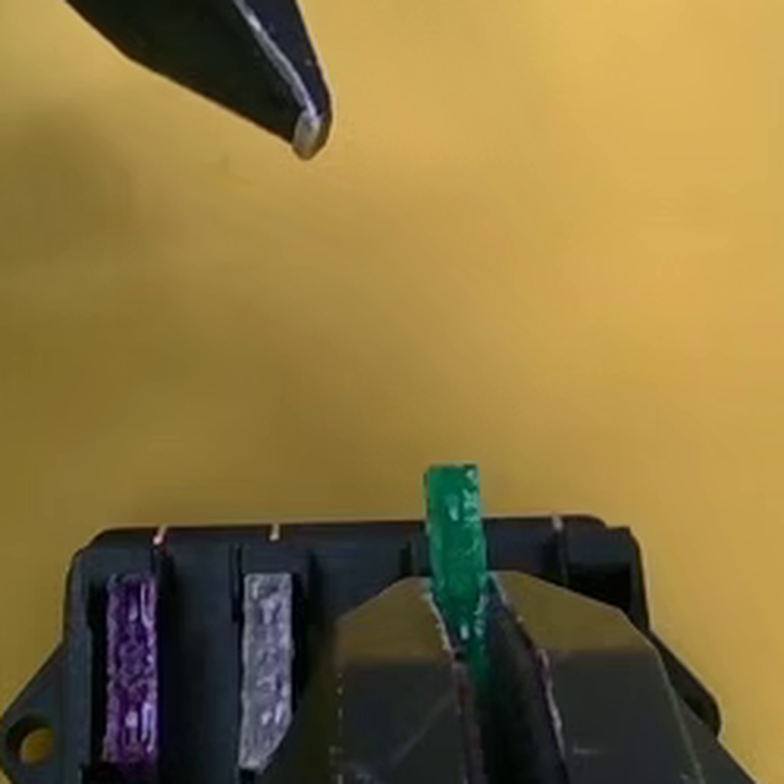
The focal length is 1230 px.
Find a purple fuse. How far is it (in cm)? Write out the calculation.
Location: (136, 594)
Edge pixels: (131, 575), (131, 782)
Size in pixels = 782 - 575 = 207 px
True size ≈ 2.2 cm
Depth = focal length · true size / size in pixels = 1230 · 2.2 / 207 = 13.1 cm
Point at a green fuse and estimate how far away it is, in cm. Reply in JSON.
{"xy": [456, 525], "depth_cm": 10.9}
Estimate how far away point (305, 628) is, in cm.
13.5
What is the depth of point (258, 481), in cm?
15.8
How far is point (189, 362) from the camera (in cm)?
16.4
